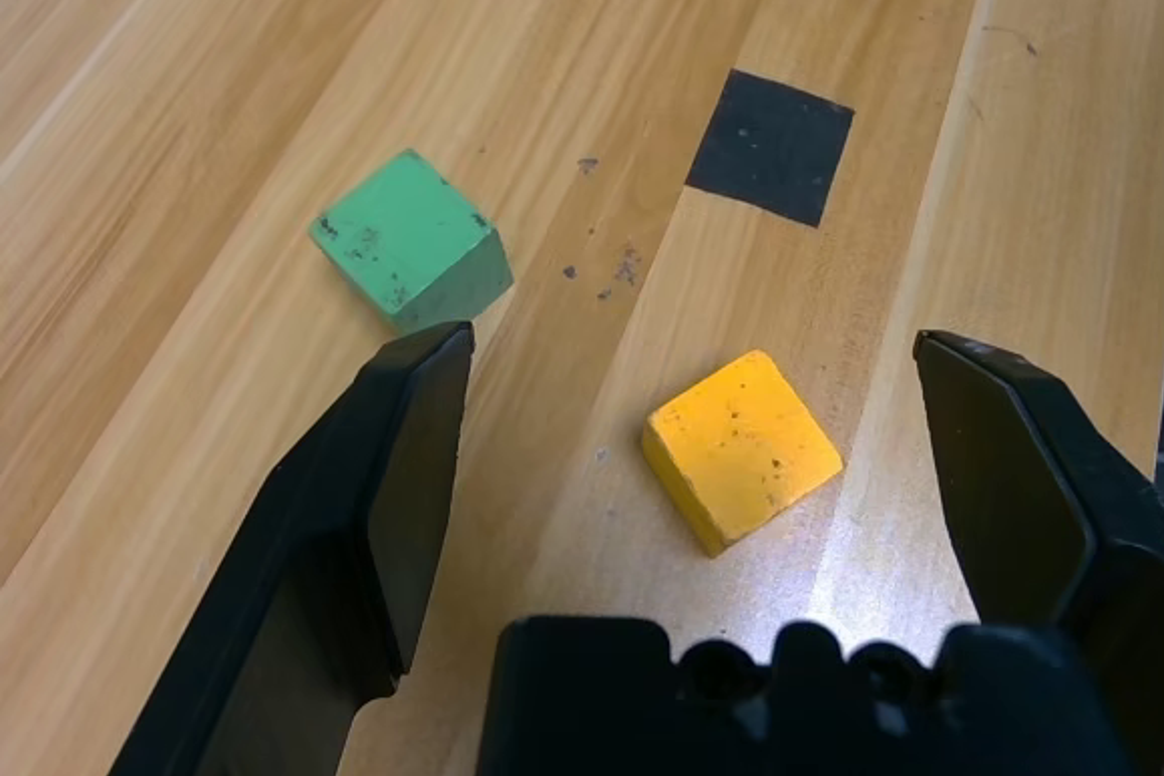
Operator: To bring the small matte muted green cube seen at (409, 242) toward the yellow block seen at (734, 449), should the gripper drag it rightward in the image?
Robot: yes
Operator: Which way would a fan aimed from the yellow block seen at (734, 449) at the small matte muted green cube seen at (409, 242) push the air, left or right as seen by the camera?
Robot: left
